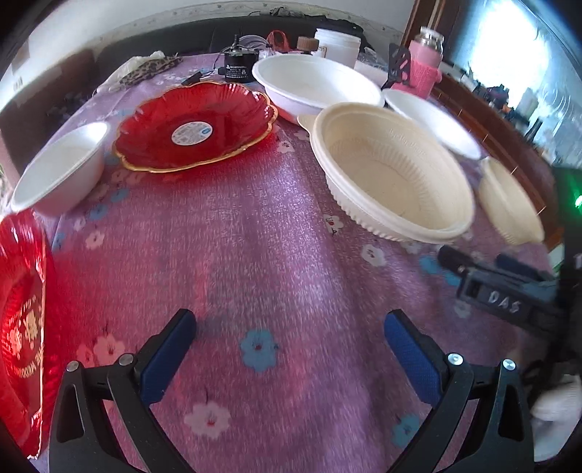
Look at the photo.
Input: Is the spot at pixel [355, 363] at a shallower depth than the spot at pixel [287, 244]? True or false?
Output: True
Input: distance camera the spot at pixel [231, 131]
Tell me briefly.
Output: Around 20.0 centimetres.
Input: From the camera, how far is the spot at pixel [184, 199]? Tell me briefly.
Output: The camera is 15.6 centimetres from the spot at pixel [184, 199].
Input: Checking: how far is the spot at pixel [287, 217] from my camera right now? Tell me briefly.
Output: Close to 15.5 centimetres.
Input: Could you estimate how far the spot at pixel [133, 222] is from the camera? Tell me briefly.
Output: Approximately 13.9 centimetres.
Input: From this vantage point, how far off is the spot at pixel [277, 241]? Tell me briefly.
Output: The spot at pixel [277, 241] sits about 14.8 centimetres away.
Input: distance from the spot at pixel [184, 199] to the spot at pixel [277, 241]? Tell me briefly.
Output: About 8.0 centimetres.
